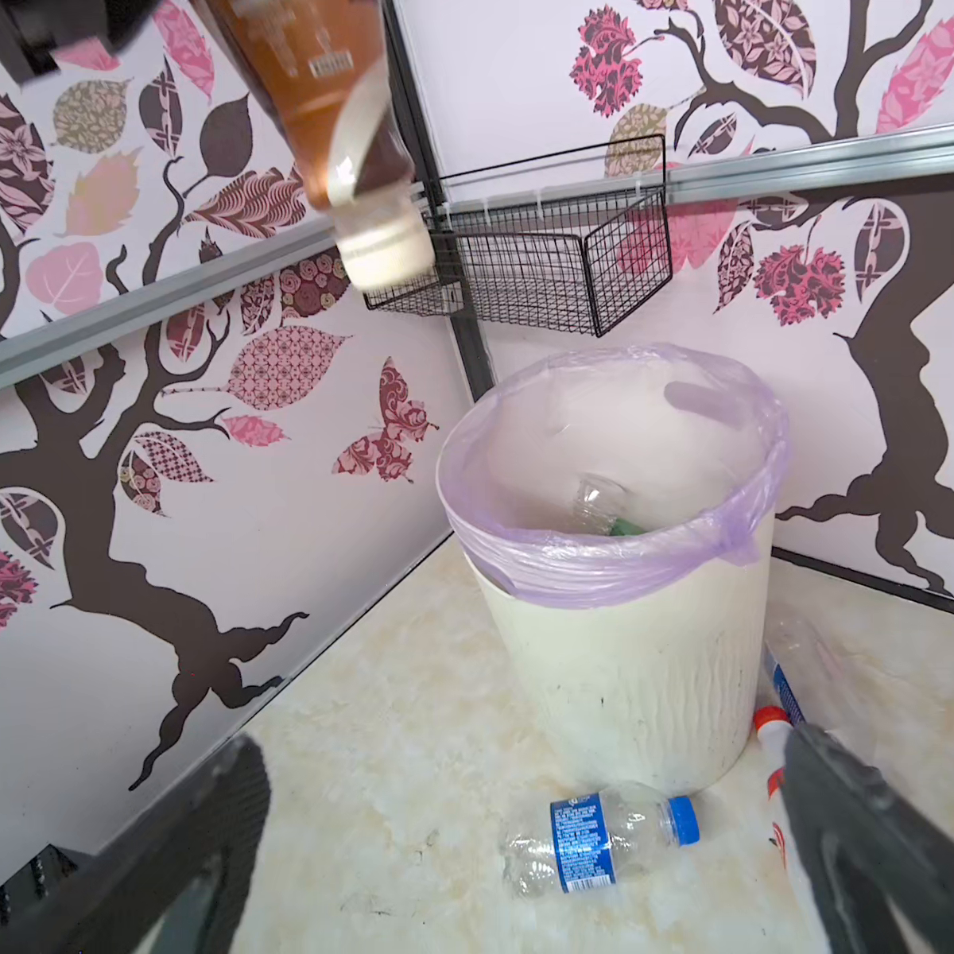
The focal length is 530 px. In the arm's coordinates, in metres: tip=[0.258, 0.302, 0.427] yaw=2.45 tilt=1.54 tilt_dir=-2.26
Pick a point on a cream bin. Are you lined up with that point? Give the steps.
Cream bin: pixel (623, 661)
Going straight down, the gripper lands: below the image
Offset right in the image ≈ 0.025 m
Offset up in the image ≈ 0.194 m
Image right, in the arm's axes = (cos(yaw), sin(yaw)) = (cos(2.45), sin(2.45)) = (-0.770, 0.638)
Image up, in the arm's axes = (-sin(yaw), cos(yaw)) = (-0.638, -0.770)
Move = offset right × image right + offset up × image up = 0.025 × (-0.770, 0.638) + 0.194 × (-0.638, -0.770) = (-0.143, -0.133) m
Goal = tip + move = (0.258, 0.302) + (-0.143, -0.133) = (0.115, 0.169) m
Length of the move = √((-0.143)² + (-0.133)²) = 0.195 m
Lined up (within 0.02 m)? 0.195 ≥ 0.02, so no
